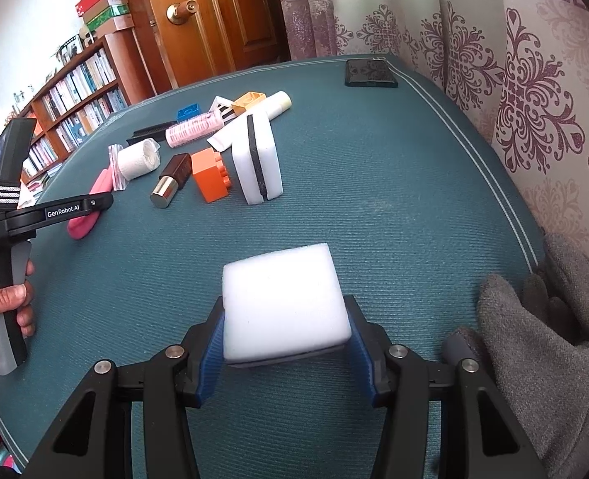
**Work out how far the surface at column 252, row 350 is from the camera's viewpoint. (Unit: centimetres) Just the number.**
9.3

**I'd like the distance from the camera to the surface at column 478, row 266. (Unit: centimetres) Just the number.**
12.3

**Out of the surface at column 270, row 117 and the surface at column 444, row 421, which one is the farther away?**
surface at column 270, row 117

**Does the camera see the surface at column 485, row 239 from a shorter distance than the surface at column 198, row 442? (yes/no)**
no

